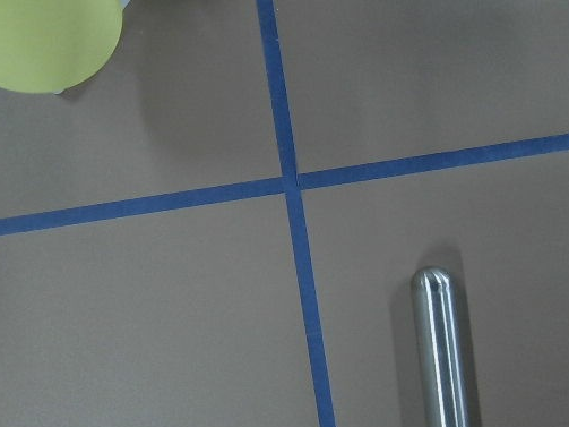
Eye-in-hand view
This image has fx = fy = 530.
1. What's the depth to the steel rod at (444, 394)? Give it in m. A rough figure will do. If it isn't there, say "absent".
0.31
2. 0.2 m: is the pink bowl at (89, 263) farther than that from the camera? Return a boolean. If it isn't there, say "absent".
absent
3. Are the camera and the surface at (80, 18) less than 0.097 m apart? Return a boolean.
False
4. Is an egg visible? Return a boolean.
False
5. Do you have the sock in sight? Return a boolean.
False
